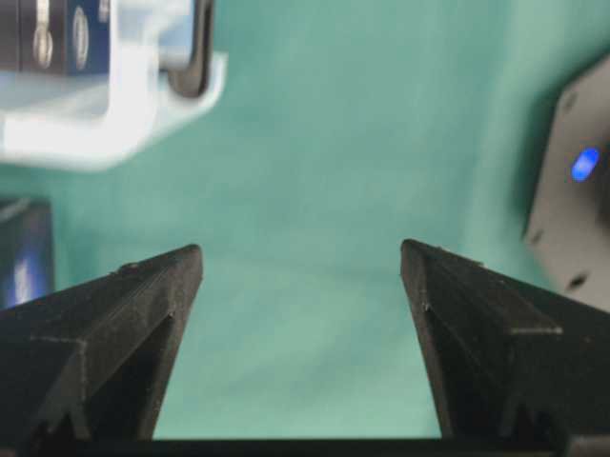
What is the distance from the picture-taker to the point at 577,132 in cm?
35.6

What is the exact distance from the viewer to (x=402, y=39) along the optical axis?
370 mm

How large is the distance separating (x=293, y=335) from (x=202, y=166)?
0.133m

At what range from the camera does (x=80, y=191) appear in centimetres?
41.5

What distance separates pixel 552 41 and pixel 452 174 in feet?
0.315

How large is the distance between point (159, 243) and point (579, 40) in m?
0.291

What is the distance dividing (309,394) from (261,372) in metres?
0.038

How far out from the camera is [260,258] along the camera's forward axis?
1.373 feet

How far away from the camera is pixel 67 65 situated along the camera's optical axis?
0.913ft

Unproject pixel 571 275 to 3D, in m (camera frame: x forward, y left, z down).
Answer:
(0.380, -0.166, 0.024)

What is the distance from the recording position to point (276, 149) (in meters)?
0.395

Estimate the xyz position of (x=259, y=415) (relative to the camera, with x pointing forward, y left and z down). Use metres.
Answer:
(0.454, 0.031, 0.132)

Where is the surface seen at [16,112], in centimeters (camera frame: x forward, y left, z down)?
(23.8, 11.0, -4.8)

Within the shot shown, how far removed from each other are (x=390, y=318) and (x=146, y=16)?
0.269 meters

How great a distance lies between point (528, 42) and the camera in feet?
1.194

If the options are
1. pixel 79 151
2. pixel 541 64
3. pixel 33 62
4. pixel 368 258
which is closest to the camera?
pixel 79 151

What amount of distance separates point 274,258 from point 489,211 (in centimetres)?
14.4

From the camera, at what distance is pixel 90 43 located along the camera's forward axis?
0.968ft

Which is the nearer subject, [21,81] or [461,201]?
[21,81]

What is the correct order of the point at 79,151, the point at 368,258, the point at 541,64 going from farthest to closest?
the point at 368,258, the point at 541,64, the point at 79,151

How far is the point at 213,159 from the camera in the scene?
15.79 inches

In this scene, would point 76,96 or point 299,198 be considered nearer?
point 76,96
